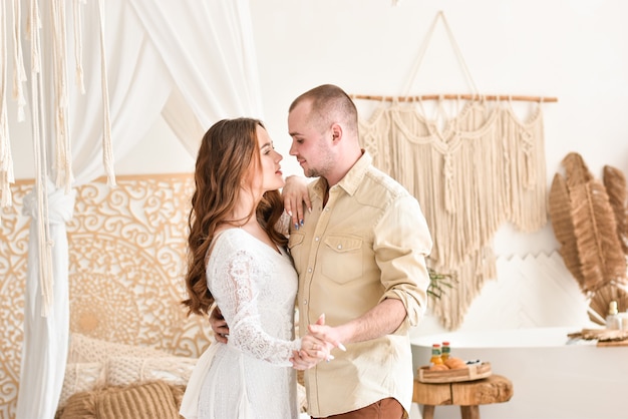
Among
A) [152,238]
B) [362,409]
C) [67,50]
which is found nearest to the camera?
[362,409]

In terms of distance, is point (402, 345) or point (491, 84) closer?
point (402, 345)

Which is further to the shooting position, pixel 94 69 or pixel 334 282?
pixel 94 69

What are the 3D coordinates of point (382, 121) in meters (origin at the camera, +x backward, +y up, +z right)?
(-5.59, 0.56, 0.44)

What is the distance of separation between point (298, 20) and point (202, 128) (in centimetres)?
174

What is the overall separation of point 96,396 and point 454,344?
7.35 ft

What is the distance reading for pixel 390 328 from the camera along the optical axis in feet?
7.59

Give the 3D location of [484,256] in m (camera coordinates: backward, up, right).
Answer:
(-5.64, -0.30, 1.09)

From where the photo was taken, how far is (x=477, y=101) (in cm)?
569

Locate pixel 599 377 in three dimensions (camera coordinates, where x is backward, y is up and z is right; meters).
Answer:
(-4.66, -0.89, 1.51)

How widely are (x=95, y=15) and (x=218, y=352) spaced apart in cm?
203

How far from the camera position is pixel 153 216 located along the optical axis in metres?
5.27

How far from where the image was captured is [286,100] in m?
5.51

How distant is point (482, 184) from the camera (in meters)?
5.63

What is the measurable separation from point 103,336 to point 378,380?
308 centimetres

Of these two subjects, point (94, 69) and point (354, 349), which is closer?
point (354, 349)

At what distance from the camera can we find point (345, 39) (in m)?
5.60

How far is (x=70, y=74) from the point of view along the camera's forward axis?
3973 mm

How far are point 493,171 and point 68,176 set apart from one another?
4.04 meters

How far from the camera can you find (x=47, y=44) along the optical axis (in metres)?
3.73

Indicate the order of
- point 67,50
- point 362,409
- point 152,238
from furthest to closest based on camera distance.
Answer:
point 152,238 → point 67,50 → point 362,409

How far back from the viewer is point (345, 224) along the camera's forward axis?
252 centimetres

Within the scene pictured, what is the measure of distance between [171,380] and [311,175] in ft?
6.92
